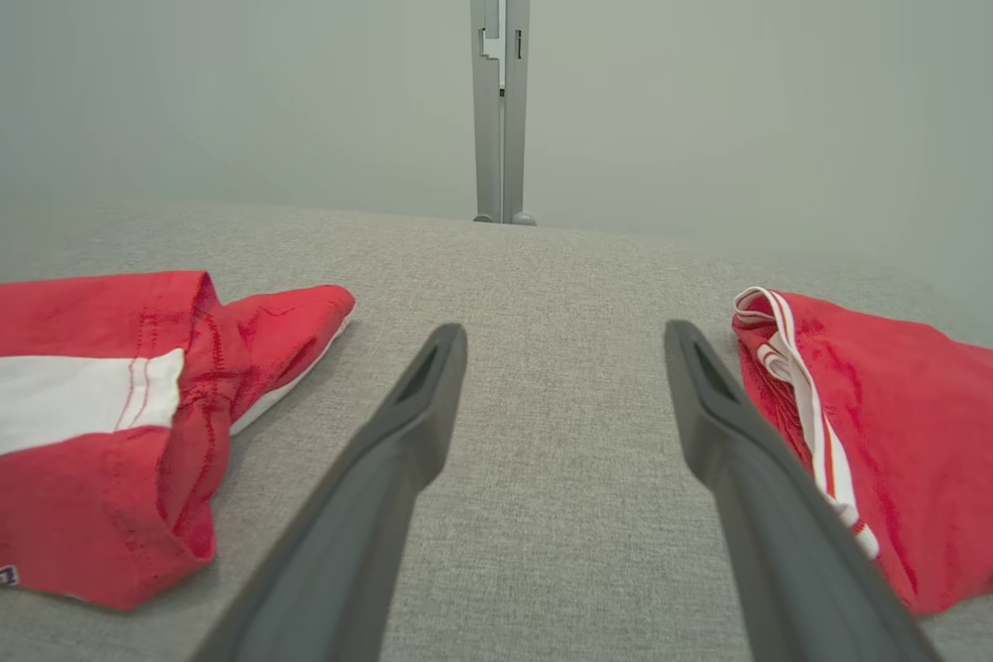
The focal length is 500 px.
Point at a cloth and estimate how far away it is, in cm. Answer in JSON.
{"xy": [87, 381], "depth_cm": 17.5}
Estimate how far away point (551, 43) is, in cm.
67.2
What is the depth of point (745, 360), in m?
0.293
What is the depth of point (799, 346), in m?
0.261
